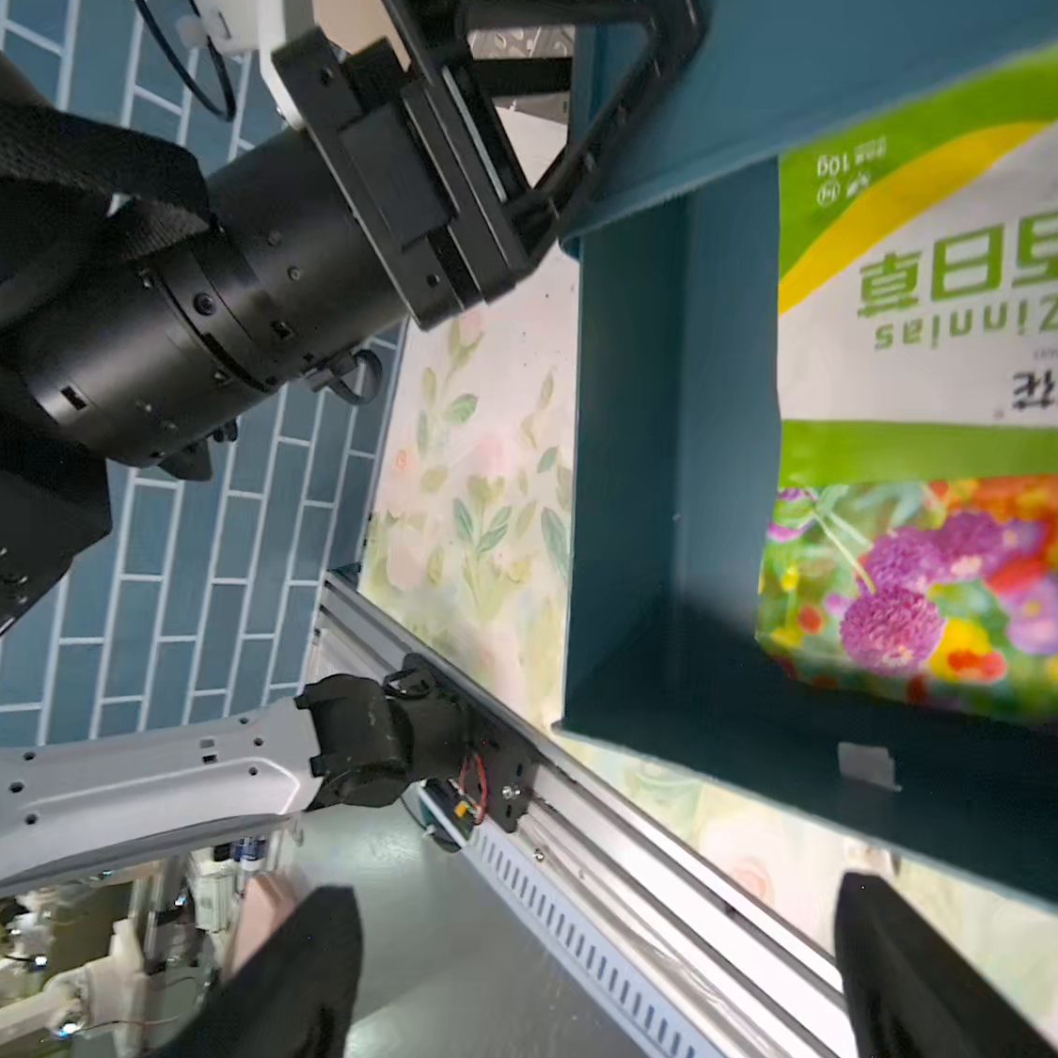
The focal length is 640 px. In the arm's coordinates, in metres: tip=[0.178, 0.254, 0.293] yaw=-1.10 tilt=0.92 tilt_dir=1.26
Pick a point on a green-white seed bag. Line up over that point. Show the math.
Green-white seed bag: at (1017, 348)
Spot straight below the gripper: (818, 796)
Error right in the picture ≈ 0.043 m
Error up in the picture ≈ 0.106 m
Picture right, in the arm's axes = (cos(yaw), sin(yaw)) = (cos(-1.10), sin(-1.10)) = (0.454, -0.891)
Picture up, in the arm's axes = (-sin(yaw), cos(yaw)) = (0.891, 0.454)
Move = error right × picture right + error up × picture up = 0.043 × (0.454, -0.891) + 0.106 × (0.891, 0.454) = (0.114, 0.010) m
Target = tip + move = (0.178, 0.254) + (0.114, 0.010) = (0.292, 0.264) m
Length of the move = √(0.114² + 0.010²) = 0.114 m
Lined up already (within 0.02 m)? 0.114 ≥ 0.02, so no
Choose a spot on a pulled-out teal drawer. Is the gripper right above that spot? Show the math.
Pulled-out teal drawer: at (645, 448)
Spot straight below the gripper: (818, 796)
Error right in the picture ≈ -0.069 m
Error up in the picture ≈ 0.099 m
Picture right, in the arm's axes = (cos(yaw), sin(yaw)) = (cos(-1.10), sin(-1.10)) = (0.454, -0.891)
Picture up, in the arm's axes = (-sin(yaw), cos(yaw)) = (0.891, 0.454)
Move = error right × picture right + error up × picture up = -0.069 × (0.454, -0.891) + 0.099 × (0.891, 0.454) = (0.057, 0.106) m
Target = tip + move = (0.178, 0.254) + (0.057, 0.106) = (0.235, 0.360) m
Length of the move = √(0.057² + 0.106²) = 0.120 m
Lined up (within 0.02 m)? 0.120 ≥ 0.02, so no
